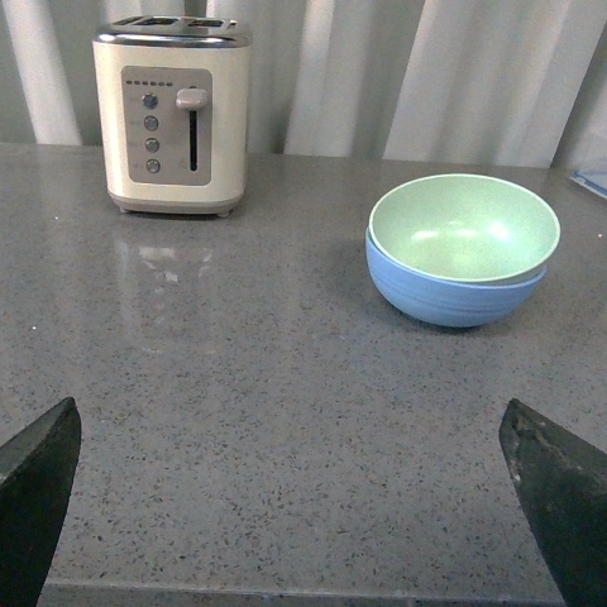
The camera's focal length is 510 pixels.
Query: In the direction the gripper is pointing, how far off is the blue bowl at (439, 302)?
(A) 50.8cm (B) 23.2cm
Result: B
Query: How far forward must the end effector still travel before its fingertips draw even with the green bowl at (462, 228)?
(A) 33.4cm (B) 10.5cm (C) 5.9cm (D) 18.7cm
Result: A
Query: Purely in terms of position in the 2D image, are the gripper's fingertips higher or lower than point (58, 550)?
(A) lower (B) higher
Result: B
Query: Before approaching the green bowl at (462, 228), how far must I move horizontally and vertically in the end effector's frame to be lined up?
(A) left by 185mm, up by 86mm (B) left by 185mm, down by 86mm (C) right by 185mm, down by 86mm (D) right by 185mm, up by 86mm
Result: C
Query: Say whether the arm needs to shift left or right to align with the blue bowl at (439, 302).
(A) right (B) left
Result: A
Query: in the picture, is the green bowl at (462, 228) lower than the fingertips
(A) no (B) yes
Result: A
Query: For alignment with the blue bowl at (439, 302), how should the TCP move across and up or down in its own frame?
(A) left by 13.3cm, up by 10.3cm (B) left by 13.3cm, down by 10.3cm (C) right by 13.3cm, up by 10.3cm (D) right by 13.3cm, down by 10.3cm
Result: D
